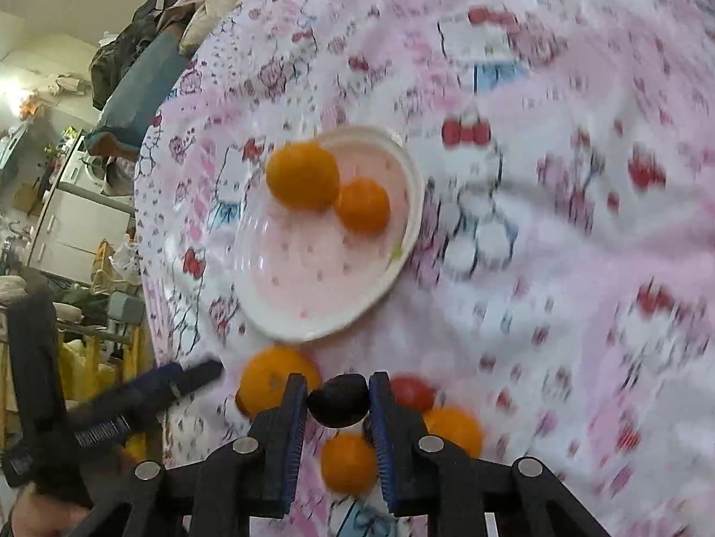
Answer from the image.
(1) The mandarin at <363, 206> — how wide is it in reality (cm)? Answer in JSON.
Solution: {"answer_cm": 4.2}
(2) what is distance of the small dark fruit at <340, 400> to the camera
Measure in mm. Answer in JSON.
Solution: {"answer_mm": 117}
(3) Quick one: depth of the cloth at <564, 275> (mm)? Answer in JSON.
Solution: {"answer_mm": 161}
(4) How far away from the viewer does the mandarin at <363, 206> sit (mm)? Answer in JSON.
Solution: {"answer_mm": 232}
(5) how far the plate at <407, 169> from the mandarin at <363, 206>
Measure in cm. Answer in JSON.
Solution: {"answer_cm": 4.5}
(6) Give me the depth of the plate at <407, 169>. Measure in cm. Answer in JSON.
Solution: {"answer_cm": 22.9}
